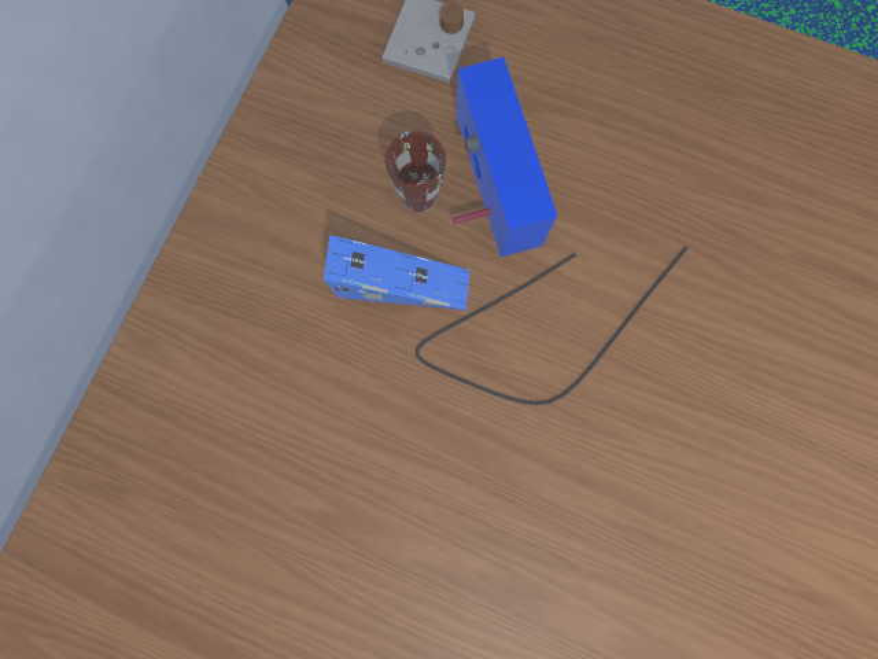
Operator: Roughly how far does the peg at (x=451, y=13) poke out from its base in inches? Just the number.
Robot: 0.7
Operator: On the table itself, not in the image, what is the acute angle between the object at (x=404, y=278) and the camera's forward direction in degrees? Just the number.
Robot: 80
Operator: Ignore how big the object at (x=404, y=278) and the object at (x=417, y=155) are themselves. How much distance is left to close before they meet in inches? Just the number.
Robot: 2.2
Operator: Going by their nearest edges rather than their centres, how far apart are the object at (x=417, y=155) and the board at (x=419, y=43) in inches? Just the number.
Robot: 4.8
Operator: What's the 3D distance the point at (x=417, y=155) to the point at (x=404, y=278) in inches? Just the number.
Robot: 5.3
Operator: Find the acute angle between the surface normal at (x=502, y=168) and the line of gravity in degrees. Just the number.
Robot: 0
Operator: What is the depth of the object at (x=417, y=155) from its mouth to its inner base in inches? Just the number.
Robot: 3.2
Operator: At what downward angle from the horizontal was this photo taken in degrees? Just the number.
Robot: 80
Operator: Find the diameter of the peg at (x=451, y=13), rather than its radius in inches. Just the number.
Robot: 1.1
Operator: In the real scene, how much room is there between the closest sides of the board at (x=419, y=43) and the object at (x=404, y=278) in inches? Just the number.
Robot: 8.9
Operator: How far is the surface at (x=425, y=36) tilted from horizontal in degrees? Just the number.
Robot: 1
